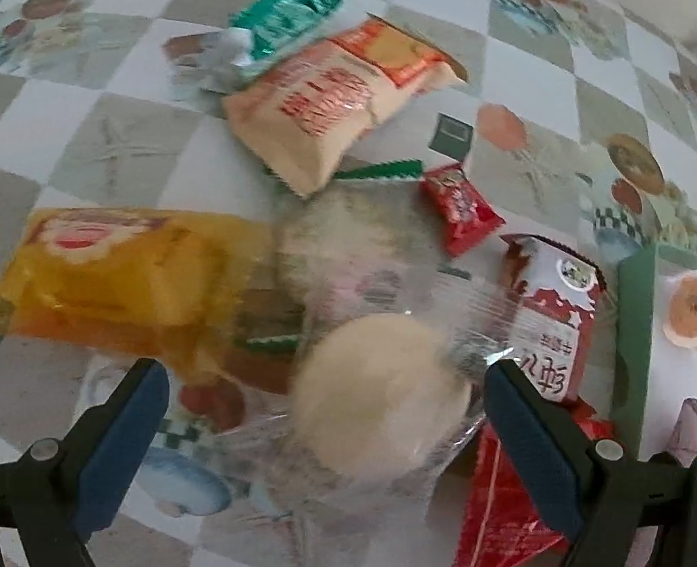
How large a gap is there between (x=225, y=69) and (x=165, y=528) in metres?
0.215

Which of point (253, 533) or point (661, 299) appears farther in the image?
point (661, 299)

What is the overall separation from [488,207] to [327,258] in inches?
2.99

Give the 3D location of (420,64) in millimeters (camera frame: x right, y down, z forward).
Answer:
(33, -95, 163)

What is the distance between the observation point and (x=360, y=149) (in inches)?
7.28

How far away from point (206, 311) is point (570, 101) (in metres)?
0.236

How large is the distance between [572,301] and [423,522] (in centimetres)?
10.7

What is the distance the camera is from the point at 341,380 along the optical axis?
0.364 ft

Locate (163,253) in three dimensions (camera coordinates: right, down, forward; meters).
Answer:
(-0.057, -0.009, 0.119)

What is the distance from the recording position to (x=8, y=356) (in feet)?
0.457

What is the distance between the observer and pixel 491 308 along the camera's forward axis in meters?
0.131

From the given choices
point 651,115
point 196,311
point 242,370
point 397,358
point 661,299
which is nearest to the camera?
point 397,358

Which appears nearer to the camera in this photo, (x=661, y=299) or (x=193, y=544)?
(x=193, y=544)

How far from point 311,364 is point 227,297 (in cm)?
4.3

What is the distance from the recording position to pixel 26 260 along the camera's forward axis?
4.32 inches

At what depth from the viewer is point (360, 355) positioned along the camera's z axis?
0.369ft

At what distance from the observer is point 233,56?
5.43 inches

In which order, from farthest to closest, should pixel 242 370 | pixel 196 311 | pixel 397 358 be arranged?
pixel 242 370
pixel 196 311
pixel 397 358

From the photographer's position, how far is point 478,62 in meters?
0.210

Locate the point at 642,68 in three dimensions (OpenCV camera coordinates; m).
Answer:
(0.244, -0.166, 0.241)

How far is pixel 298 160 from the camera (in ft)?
0.500

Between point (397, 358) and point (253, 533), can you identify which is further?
point (253, 533)

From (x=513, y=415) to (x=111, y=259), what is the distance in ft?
0.397
